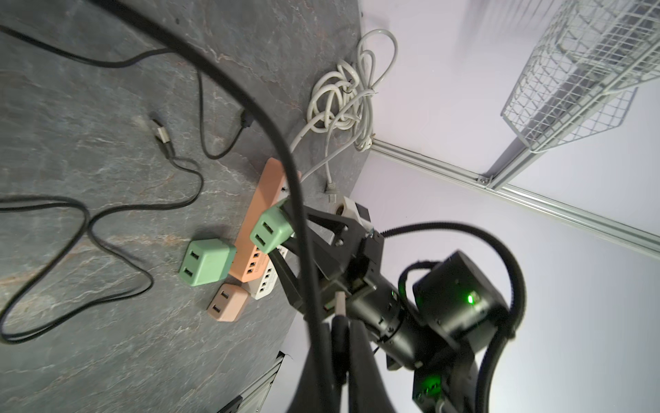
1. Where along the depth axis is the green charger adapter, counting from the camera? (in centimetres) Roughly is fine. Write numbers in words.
twenty centimetres
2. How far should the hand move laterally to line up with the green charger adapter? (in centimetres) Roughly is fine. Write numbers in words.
five centimetres left
